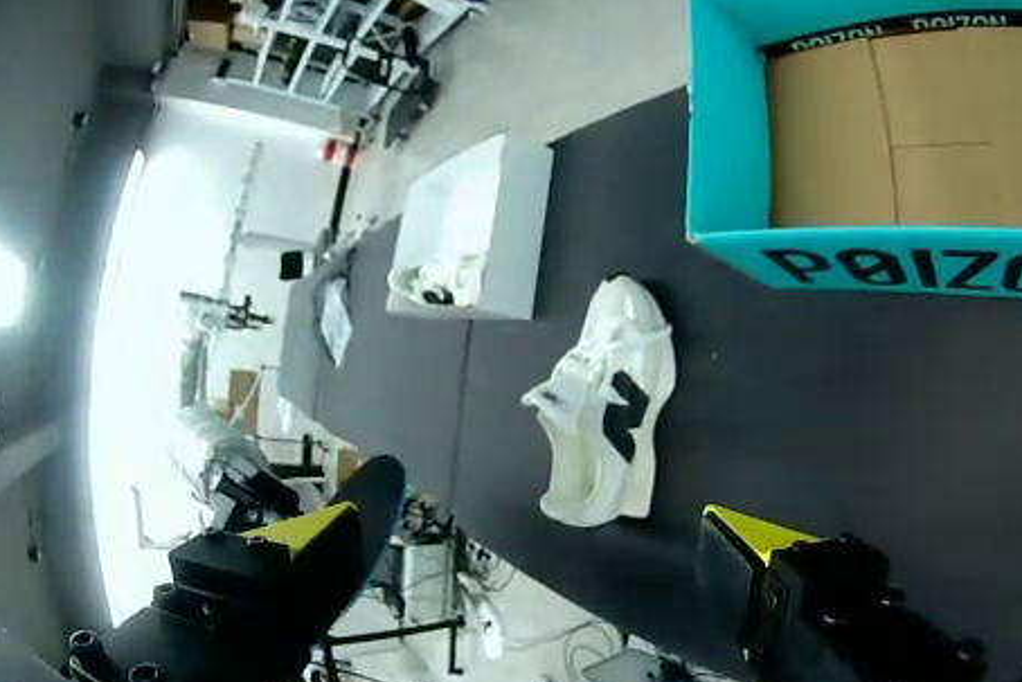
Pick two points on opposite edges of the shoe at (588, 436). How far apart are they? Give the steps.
True size ~ 28.2 cm
Endpoints: (571, 525), (621, 278)
Size in the image = sqrt((621 - 571)**2 + (525 - 278)**2) = 252 px
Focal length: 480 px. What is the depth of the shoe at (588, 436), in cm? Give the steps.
Distance = focal length * true size / size in the image = 480 * 28.2 / 252 = 53.7 cm
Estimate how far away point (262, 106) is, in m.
4.167
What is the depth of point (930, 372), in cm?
30.0
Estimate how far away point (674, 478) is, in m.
0.504
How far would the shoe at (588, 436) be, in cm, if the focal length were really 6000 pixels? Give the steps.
Distance = focal length * true size / size in the image = 6000 * 28.2 / 252 = 671.4 cm
